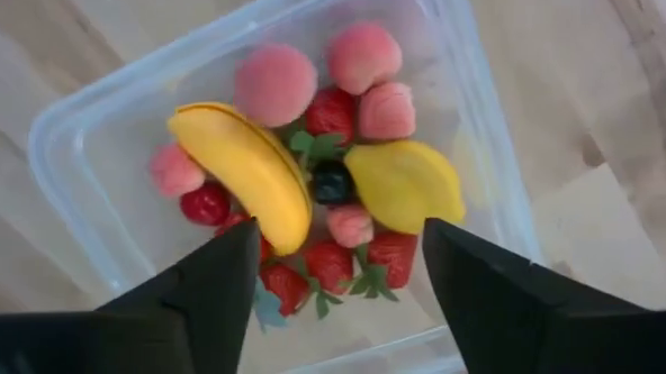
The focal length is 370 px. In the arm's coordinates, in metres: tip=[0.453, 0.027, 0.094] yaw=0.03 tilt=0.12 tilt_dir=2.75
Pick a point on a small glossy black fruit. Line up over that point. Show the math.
Small glossy black fruit: pixel (332, 184)
Where the gripper would land: (356, 168)
Offset right in the picture ≈ -0.011 m
Offset up in the picture ≈ -0.011 m
Picture right, in the arm's axes = (cos(yaw), sin(yaw)) = (cos(0.03), sin(0.03)) = (1.000, 0.030)
Picture up, in the arm's axes = (-sin(yaw), cos(yaw)) = (-0.030, 1.000)
Move = offset right * picture right + offset up * picture up = -0.011 * (1.000, 0.030) + (-0.011) * (-0.030, 1.000) = (-0.011, -0.011) m
New position = tip + move = (0.453, 0.027) + (-0.011, -0.011) = (0.442, 0.016) m
Length of the move = sqrt((-0.011)^2 + (-0.011)^2) = 0.016 m
Already lined up (within 0.02 m)? 0.016 < 0.02, so yes
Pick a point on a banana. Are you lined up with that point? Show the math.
Banana: pixel (234, 148)
Where the gripper would land: (356, 168)
Offset right in the picture ≈ -0.055 m
Offset up in the picture ≈ 0.010 m
Picture right, in the arm's axes = (cos(yaw), sin(yaw)) = (cos(0.03), sin(0.03)) = (1.000, 0.030)
Picture up, in the arm's axes = (-sin(yaw), cos(yaw)) = (-0.030, 1.000)
Move = offset right * picture right + offset up * picture up = -0.055 * (1.000, 0.030) + 0.010 * (-0.030, 1.000) = (-0.055, 0.008) m
New position = tip + move = (0.453, 0.027) + (-0.055, 0.008) = (0.398, 0.035) m
Length of the move = sqrt((-0.055)^2 + 0.008^2) = 0.056 m
Lined up (within 0.02 m)? 0.056 >= 0.02, so no
